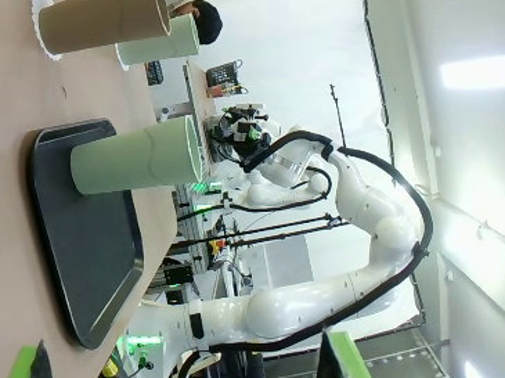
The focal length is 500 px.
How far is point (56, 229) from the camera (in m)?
0.551
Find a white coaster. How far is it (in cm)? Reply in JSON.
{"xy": [42, 0], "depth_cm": 62.2}
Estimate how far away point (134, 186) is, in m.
0.630
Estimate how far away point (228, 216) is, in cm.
291.7
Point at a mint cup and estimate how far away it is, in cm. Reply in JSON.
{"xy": [159, 155], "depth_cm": 60.0}
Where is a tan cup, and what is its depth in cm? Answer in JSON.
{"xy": [119, 11], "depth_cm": 57.8}
